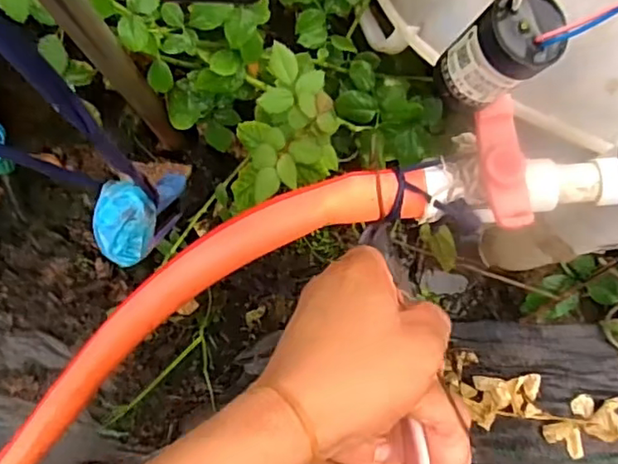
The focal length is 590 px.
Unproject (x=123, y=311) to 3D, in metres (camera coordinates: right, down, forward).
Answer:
(-0.136, 0.058, 0.433)

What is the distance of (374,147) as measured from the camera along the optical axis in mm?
566

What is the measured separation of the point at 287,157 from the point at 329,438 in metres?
0.25

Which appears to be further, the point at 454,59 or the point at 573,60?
the point at 573,60

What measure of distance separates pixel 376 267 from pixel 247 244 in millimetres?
133

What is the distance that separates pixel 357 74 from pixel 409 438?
0.34 meters

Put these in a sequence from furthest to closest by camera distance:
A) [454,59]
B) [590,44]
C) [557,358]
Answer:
[557,358] → [590,44] → [454,59]

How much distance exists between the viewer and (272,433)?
228 mm

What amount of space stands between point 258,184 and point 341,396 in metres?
0.23

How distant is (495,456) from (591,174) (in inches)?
15.40

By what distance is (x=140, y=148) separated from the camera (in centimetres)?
62.9

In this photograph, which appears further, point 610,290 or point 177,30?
point 610,290

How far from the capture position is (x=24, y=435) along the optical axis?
1.599 feet

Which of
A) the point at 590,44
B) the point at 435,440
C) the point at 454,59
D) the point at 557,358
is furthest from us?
the point at 557,358

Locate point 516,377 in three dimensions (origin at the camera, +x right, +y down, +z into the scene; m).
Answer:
(0.227, 0.159, 0.647)

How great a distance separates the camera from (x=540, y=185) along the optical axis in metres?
0.36

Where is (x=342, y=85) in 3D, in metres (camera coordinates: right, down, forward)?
(0.033, -0.143, 0.577)

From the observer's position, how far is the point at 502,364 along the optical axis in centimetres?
65.6

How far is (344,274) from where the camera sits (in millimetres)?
277

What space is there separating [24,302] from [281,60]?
420 mm

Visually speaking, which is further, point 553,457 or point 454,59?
point 553,457

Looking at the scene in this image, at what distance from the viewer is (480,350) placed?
65.7 cm

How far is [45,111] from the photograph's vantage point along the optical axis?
628mm
